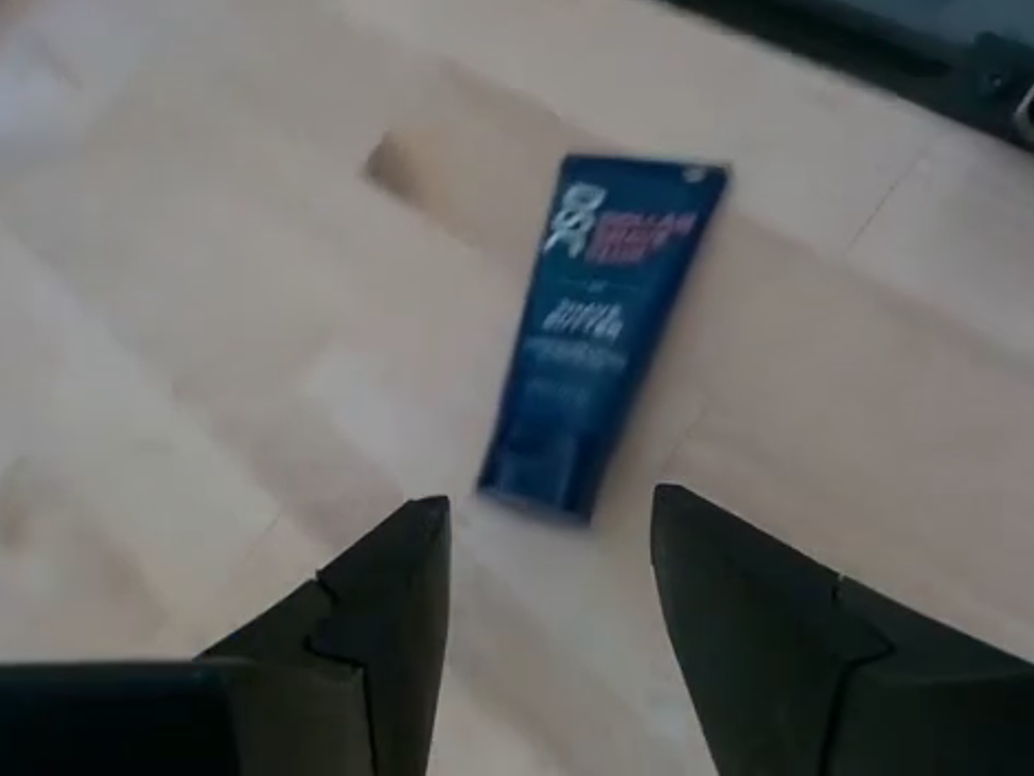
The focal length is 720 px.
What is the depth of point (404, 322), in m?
0.210
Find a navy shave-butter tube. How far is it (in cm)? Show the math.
Pixel: (633, 206)
Opposite edges: (523, 308), (654, 346)
Size in the image = √((654 − 523)² + (346 − 308)²) = 136 px
Actual size ≈ 3.4 cm
Distance from the camera = focal length × actual size ÷ size in the image = 720 × 3.4 ÷ 136 = 18.0 cm
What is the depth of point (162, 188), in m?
0.257
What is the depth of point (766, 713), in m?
0.072
